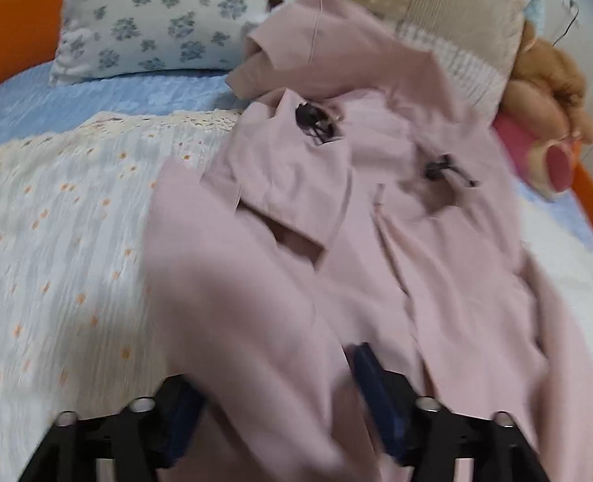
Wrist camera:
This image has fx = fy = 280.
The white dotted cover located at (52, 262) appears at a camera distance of 0.128 m.
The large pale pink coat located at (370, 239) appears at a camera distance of 0.143 m.
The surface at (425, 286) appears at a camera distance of 0.139 m.
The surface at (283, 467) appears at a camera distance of 0.069 m.
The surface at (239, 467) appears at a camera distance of 0.076 m.
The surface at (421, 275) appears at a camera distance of 0.143 m.
